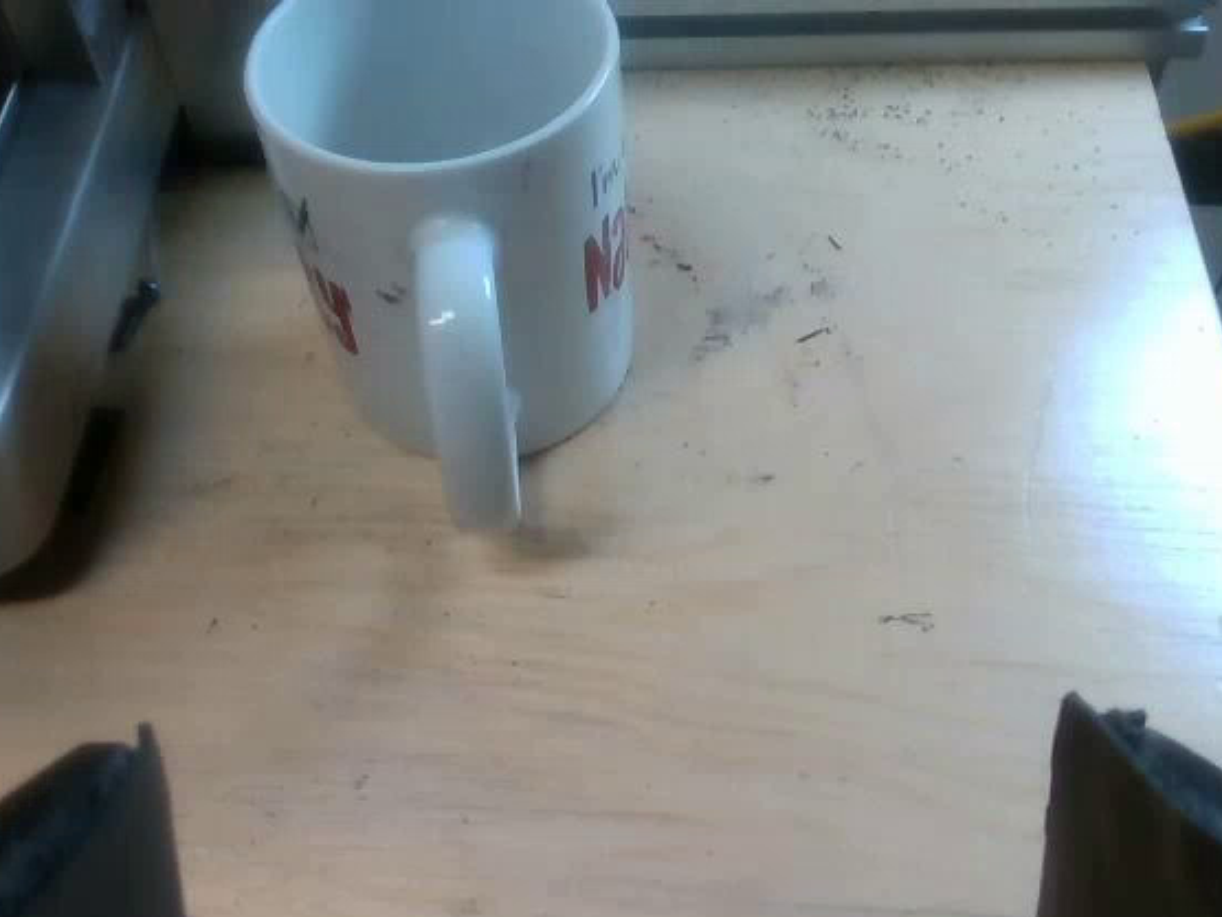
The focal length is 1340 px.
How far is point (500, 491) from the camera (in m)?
0.289
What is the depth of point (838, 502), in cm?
33.2
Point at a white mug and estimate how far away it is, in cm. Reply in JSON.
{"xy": [451, 240], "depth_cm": 27.4}
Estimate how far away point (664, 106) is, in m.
0.427
